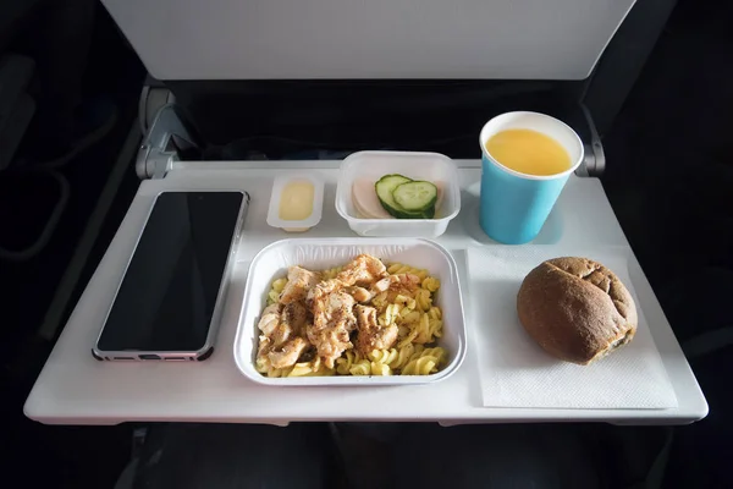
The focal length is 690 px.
So which is further, the plastic container of cucumber seen at (403,166) or the blue paper cup? Use a full sentence.
Answer: Of the plastic container of cucumber seen at (403,166) and the blue paper cup, the one with the larger depth is the plastic container of cucumber.
Let's figure out how wide the bread roll is. Use centimeters. No need to be exact. Use a full sentence.
Answer: The true width of the bread roll is 8 centimetres.
From the image, estimate how long the plastic container of cucumber seen at (403,166) really is. Use centimeters. No need to be exact. Use a full sentence.
Answer: The physical length of the plastic container of cucumber seen at (403,166) comes to roughly 10 centimetres.
I'm curious how wide the smartphone is. Use centimeters. No need to be exact. Use a full sentence.
Answer: The real-world width of the smartphone is close to 8 centimetres.
